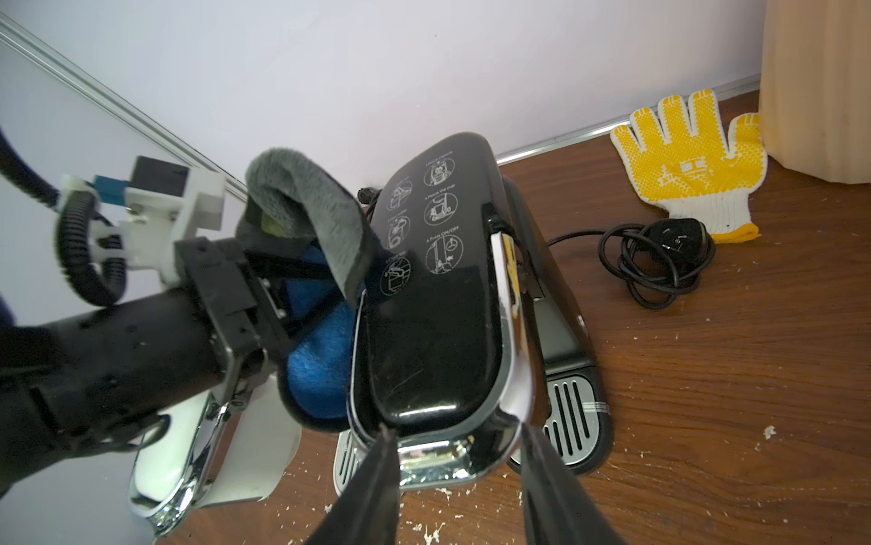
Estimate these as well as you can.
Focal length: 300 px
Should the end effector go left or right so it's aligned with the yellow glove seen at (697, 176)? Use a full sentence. The side of the gripper that the yellow glove seen at (697, 176) is on is the right.
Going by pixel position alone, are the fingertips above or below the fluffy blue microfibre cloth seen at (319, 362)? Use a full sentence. In the picture, the fingertips are below the fluffy blue microfibre cloth seen at (319, 362).
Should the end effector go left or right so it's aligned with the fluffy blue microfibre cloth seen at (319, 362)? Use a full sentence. The side of the gripper that the fluffy blue microfibre cloth seen at (319, 362) is on is the left.
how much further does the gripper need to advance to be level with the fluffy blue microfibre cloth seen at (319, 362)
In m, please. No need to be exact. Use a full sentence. In the pointing direction, the distance still to close between the jaws and the fluffy blue microfibre cloth seen at (319, 362) is 0.09 m.
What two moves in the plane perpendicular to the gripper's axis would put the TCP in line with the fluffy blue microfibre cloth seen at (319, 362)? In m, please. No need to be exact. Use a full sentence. The alignment correction needed for the fluffy blue microfibre cloth seen at (319, 362) in the gripper's own frame is 0.08 m left and 0.05 m down.
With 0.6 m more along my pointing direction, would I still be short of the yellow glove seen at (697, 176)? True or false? false
